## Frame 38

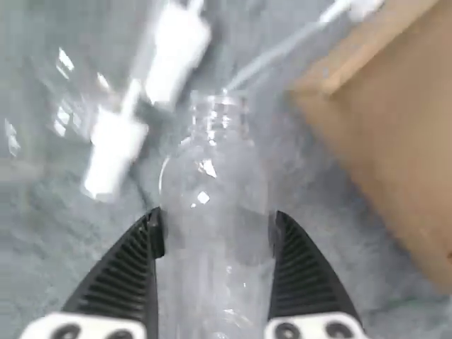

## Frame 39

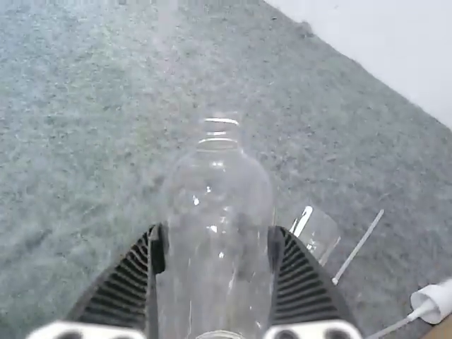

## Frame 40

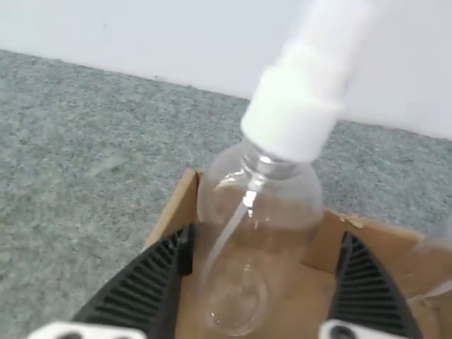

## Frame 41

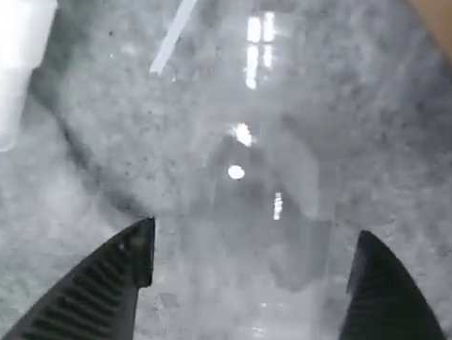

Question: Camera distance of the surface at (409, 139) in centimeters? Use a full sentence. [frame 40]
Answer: The depth of the surface at (409, 139) is 28.4 centimetres.

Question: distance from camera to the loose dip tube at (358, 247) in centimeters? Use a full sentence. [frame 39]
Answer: The scene depth at the loose dip tube at (358, 247) is 27.2 centimetres.

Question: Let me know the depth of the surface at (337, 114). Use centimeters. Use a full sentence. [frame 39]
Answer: The scene depth at the surface at (337, 114) is 38.8 centimetres.

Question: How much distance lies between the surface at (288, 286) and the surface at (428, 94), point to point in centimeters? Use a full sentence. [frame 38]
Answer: The surface at (288, 286) and the surface at (428, 94) sit about 14.4 centimetres from each other.

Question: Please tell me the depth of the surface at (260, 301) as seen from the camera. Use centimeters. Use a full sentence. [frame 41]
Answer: The estimated depth of the surface at (260, 301) from the camera is 15.5 centimetres.

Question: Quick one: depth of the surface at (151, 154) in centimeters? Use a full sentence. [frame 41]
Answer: The distance between the lens and the surface at (151, 154) is 12.9 centimetres.

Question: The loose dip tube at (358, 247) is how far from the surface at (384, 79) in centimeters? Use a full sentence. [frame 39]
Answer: Taking depth into account, the surface at (384, 79) and the loose dip tube at (358, 247) are 28.8 centimetres apart.

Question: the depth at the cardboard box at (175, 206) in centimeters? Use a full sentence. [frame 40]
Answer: Seen from the camera, the cardboard box at (175, 206) lies at a depth of 14.6 centimetres.

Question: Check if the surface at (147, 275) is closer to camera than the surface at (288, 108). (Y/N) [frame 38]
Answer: Y

